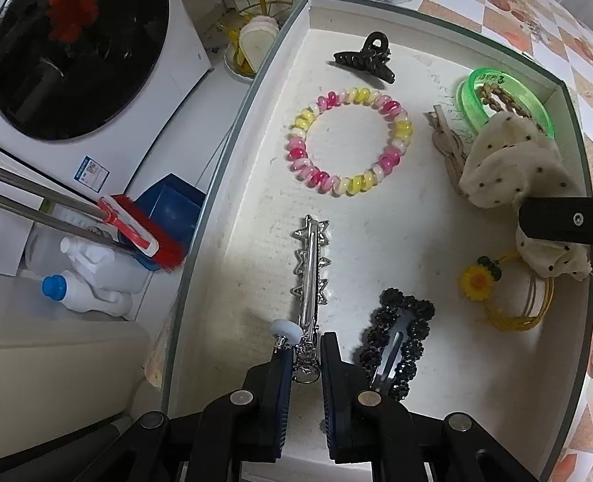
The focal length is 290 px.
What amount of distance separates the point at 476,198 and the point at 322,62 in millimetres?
134

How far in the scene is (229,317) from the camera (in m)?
0.142

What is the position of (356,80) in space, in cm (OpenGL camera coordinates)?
(3.8, 10.6, -16.9)

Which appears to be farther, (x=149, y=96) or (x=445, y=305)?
(x=149, y=96)

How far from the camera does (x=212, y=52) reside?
934 millimetres

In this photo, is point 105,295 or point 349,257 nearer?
point 349,257

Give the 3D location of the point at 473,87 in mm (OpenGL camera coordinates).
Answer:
(115, 105, -148)

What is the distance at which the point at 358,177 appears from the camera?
14.6cm

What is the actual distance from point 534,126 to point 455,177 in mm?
57

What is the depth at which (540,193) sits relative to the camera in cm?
9.6

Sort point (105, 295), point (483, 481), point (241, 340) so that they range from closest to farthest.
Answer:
point (483, 481)
point (241, 340)
point (105, 295)

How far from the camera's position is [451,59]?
17.1cm

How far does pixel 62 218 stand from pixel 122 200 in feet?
0.872

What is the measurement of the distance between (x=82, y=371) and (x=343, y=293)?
24.80 inches

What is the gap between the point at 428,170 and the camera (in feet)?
0.491

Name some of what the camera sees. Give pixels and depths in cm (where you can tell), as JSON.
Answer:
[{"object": "black beaded snap clip", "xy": [394, 340], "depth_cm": 12.8}, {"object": "sunflower charm", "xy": [476, 281], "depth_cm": 12.9}, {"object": "long silver metal hair clip", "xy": [310, 274], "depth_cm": 13.7}, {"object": "pink-and-yellow spiral plastic hair tie", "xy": [350, 141]}]

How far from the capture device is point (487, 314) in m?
0.130

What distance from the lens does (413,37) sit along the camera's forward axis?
0.551 ft
